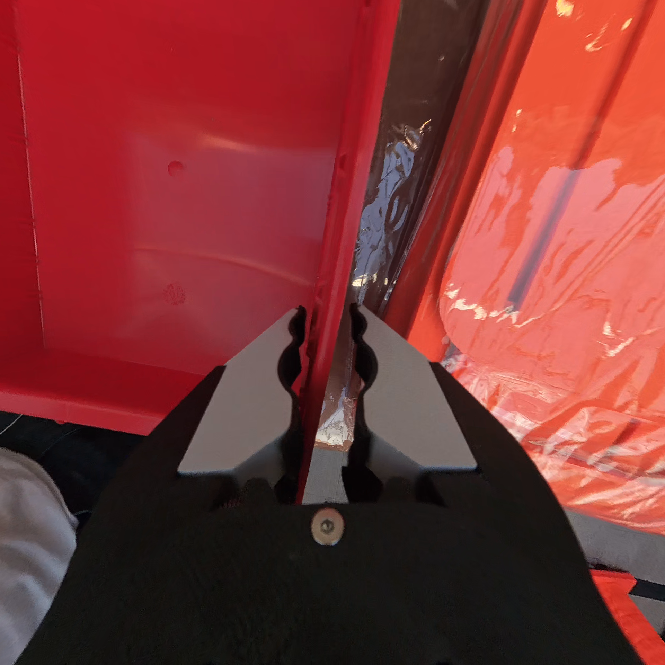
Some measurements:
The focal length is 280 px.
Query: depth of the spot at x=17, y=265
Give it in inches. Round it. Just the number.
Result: 7
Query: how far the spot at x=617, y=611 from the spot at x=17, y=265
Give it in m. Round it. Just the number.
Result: 2.22
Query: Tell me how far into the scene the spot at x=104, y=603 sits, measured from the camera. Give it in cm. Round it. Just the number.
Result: 4
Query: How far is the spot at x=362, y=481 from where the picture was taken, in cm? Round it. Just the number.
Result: 15
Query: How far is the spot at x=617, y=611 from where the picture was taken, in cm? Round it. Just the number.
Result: 124
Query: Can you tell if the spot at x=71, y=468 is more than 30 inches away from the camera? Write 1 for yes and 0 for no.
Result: 0
